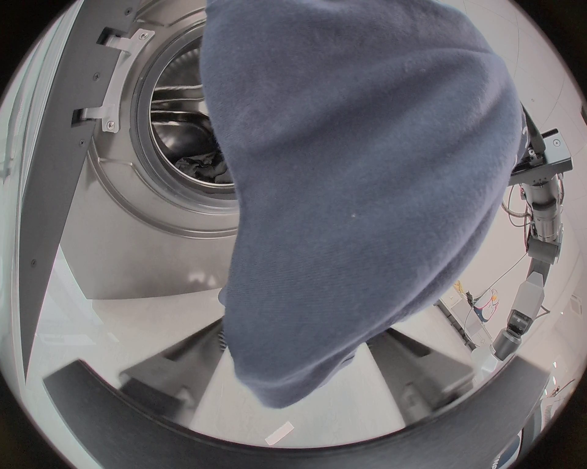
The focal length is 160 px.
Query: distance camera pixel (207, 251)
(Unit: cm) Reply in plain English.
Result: 33.0 centimeters or so.
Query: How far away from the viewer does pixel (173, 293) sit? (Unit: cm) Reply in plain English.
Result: I'd estimate 35.0 centimeters.
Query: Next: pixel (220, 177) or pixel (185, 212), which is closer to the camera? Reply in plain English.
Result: Going with pixel (185, 212).
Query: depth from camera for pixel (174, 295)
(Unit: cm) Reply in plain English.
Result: That's 36.7 centimeters.
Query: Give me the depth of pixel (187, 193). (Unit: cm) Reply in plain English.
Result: About 22.5 centimeters.
